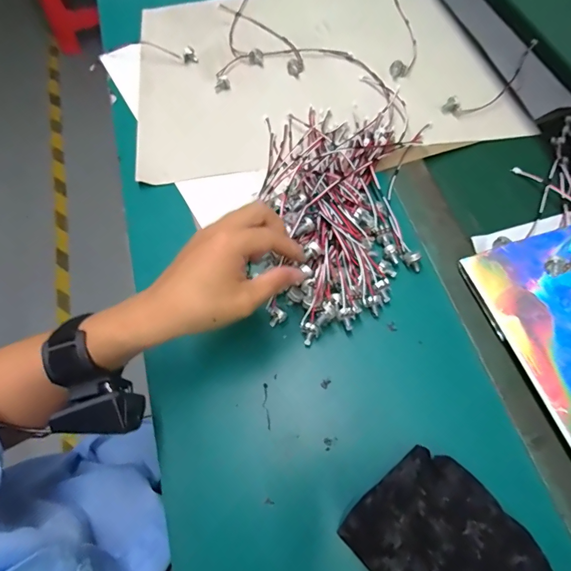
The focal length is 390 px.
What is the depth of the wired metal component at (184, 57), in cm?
56.8
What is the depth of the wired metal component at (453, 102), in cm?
50.7
